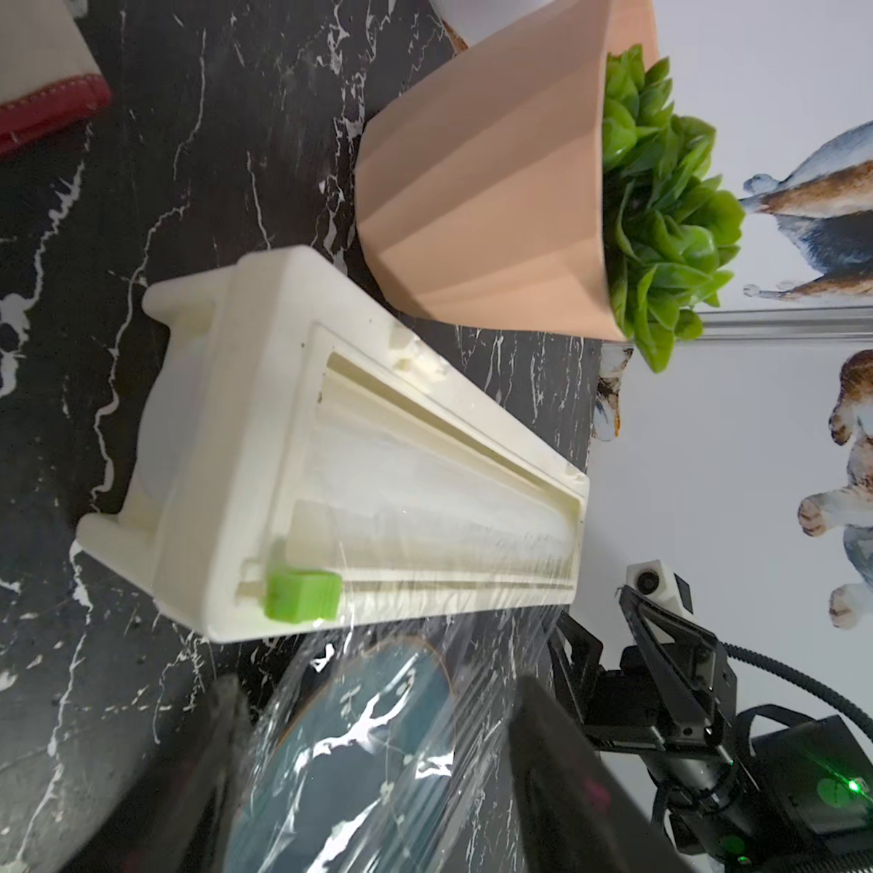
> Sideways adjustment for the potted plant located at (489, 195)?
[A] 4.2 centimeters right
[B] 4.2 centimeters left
A
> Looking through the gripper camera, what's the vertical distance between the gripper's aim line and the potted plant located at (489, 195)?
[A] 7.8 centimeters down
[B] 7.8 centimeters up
B
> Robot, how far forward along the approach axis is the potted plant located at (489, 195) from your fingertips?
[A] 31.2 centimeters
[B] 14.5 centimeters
B
